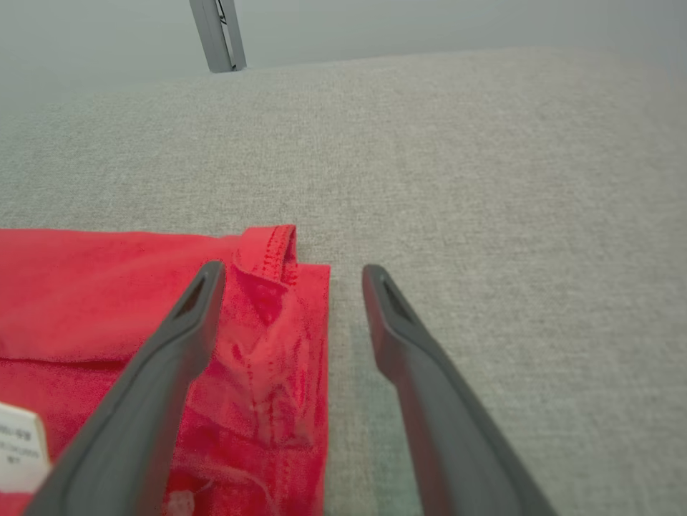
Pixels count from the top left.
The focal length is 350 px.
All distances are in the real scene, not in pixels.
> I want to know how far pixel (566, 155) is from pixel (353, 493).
Close to 19.0 cm.
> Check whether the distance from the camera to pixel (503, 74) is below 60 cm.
Yes
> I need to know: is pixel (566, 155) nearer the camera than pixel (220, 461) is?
No
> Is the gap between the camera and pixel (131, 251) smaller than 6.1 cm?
No
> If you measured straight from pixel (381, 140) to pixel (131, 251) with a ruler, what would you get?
About 14.5 cm, straight-line.
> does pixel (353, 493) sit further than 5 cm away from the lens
Yes
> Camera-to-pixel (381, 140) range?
20.2 cm, roughly.
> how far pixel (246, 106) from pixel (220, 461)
~21.6 cm
